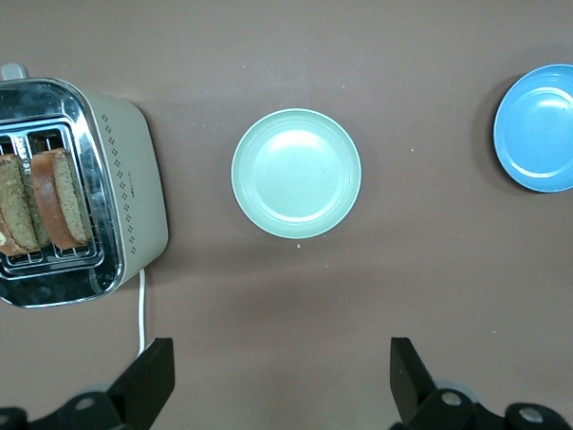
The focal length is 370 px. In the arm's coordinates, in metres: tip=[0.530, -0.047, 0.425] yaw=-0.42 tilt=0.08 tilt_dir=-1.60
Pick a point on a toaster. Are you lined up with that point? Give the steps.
Toaster: at (47, 114)
Spot straight below the gripper: (291, 201)
Gap right in the picture ≈ -0.251 m
Gap up in the picture ≈ 0.126 m
Picture right, in the arm's axes = (cos(yaw), sin(yaw)) = (cos(-0.42), sin(-0.42)) = (0.913, -0.408)
Picture up, in the arm's axes = (-sin(yaw), cos(yaw)) = (0.408, 0.913)
Move = gap right × picture right + gap up × picture up = -0.251 × (0.913, -0.408) + 0.126 × (0.408, 0.913) = (-0.178, 0.217) m
Target = tip + move = (0.530, -0.047) + (-0.178, 0.217) = (0.352, 0.170) m
Distance to move = √((-0.178)² + 0.217²) = 0.281 m
Lined up (within 0.02 m)? 0.281 ≥ 0.02, so no
